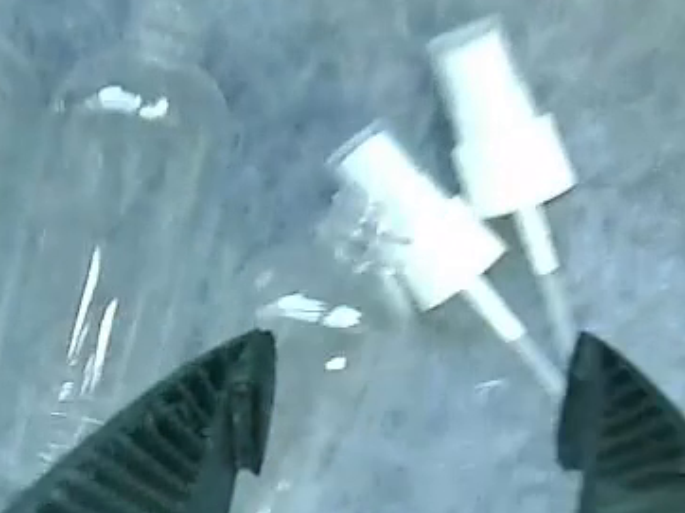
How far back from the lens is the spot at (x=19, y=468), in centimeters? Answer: I'd say 22.2 cm.
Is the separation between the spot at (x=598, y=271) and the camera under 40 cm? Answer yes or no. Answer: Yes
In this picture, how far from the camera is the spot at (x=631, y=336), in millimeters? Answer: Maybe 195 mm.
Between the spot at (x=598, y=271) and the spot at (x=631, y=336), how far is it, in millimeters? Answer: 16 mm
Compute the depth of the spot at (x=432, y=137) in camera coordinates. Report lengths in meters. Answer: 0.199 m, roughly.
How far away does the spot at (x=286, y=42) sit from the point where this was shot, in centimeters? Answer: Close to 20.3 cm.
